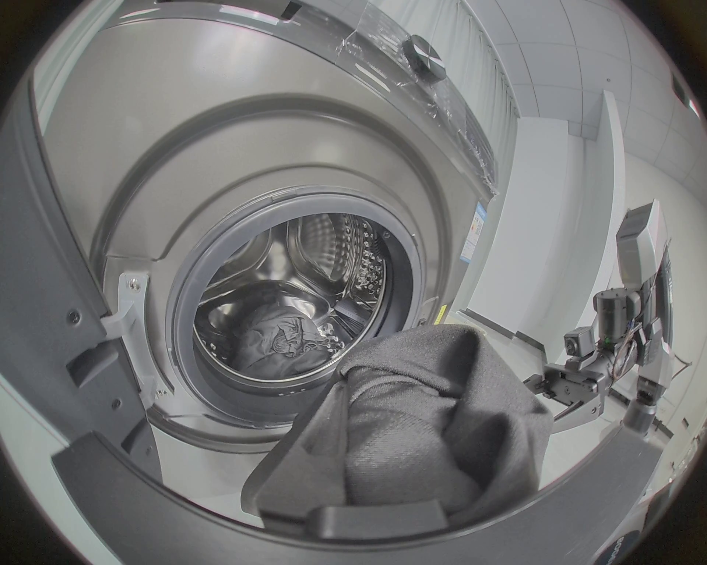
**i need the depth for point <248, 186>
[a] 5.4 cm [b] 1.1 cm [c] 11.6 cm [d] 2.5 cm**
c

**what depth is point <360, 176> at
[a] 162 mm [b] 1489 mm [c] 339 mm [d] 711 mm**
a

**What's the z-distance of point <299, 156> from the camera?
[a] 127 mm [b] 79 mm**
a

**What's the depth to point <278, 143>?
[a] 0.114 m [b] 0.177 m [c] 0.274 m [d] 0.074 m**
a

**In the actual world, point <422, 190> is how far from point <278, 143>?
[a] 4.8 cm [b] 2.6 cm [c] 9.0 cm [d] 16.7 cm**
d

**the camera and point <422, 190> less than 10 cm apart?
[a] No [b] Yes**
a

